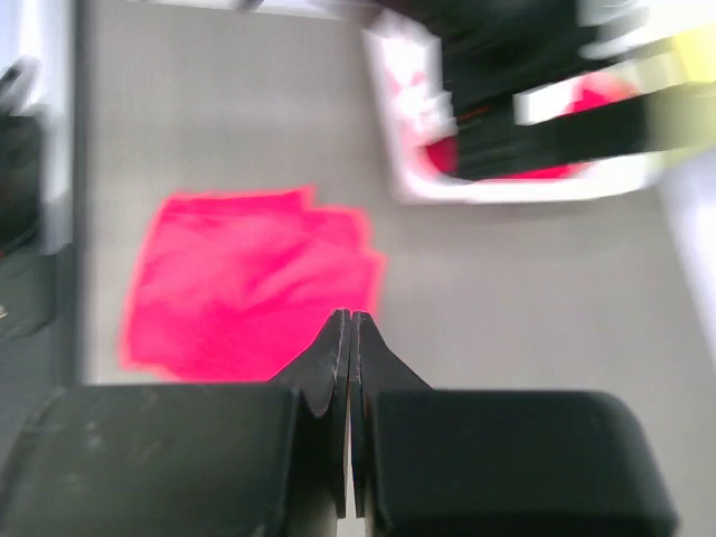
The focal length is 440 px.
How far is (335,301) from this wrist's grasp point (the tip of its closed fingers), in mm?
250

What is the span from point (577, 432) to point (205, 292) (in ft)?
1.190

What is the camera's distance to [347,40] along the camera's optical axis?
0.521 m

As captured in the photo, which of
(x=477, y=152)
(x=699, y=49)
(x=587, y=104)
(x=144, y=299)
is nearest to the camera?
(x=477, y=152)

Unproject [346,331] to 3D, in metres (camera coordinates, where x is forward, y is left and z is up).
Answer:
(0.119, 0.004, -0.017)

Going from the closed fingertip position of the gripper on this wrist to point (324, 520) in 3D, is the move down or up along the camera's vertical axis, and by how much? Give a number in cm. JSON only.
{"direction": "down", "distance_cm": 2.5}

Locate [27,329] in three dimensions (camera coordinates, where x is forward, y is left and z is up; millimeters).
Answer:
(353, 271, -50)

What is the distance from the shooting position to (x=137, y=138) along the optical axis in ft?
1.383

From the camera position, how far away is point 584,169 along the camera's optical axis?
1.578 feet

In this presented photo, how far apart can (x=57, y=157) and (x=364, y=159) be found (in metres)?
0.295

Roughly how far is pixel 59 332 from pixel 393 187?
0.343m

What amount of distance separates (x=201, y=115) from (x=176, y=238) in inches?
5.90

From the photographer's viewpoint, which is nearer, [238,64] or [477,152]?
[477,152]

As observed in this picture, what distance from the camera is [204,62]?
463 millimetres

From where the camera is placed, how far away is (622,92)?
458 millimetres

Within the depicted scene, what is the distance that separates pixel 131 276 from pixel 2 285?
0.095 meters

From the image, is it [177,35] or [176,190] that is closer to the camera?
[176,190]

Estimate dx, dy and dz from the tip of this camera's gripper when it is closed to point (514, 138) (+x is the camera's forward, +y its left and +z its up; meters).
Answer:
(0.056, -0.075, 0.079)

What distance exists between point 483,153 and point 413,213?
0.266 meters

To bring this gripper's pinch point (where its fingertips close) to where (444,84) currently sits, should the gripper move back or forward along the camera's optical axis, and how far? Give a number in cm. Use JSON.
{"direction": "forward", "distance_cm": 5.8}

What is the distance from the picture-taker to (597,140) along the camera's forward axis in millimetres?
184

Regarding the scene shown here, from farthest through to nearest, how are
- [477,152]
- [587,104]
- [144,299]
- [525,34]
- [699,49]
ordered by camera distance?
[587,104], [699,49], [144,299], [477,152], [525,34]

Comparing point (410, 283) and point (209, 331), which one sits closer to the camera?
point (209, 331)

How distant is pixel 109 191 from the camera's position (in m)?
0.402

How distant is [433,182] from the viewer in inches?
15.43

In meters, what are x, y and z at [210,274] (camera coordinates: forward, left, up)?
(0.369, 0.125, -0.006)

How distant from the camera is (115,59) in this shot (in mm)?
437
